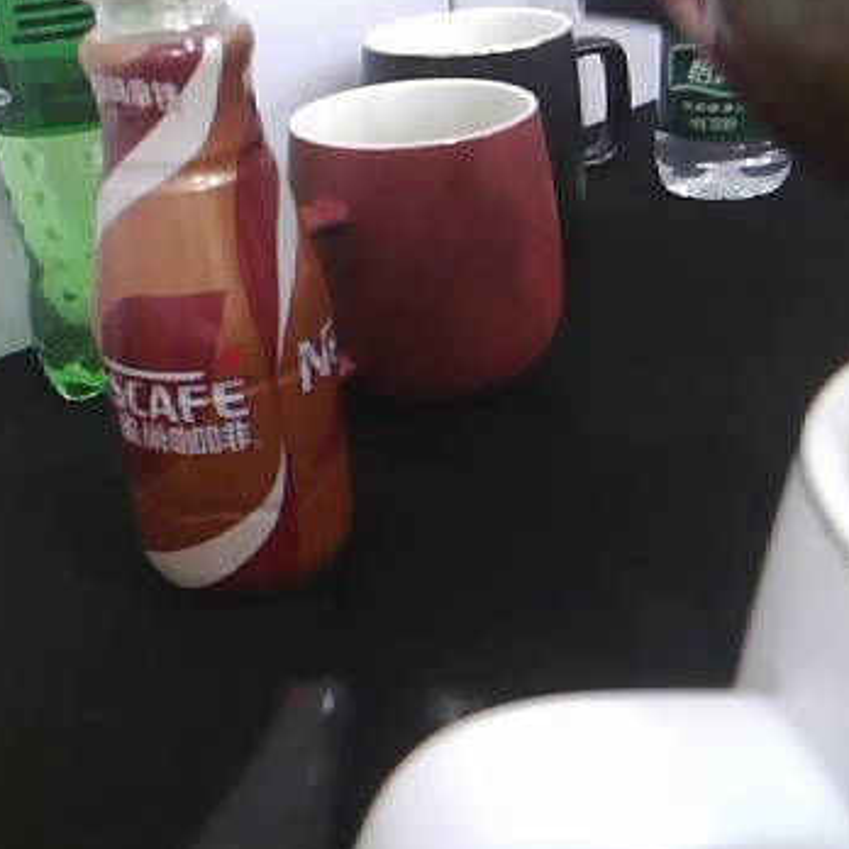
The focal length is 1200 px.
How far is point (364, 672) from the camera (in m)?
0.264
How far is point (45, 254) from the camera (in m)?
0.372
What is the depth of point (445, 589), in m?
0.287
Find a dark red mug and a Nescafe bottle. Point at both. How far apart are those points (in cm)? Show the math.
Dark red mug: pixel (430, 228), depth ≈ 34.7 cm
Nescafe bottle: pixel (213, 274), depth ≈ 25.8 cm
Gap in the image plane ≈ 5.9 cm
Depth gap = 34.7 - 25.8 = 8.9 cm
Straight-line distance = sqrt(gap in the image plane^2 + depth gap^2) = sqrt(5.9^2 + 8.9^2) = 10.7 cm
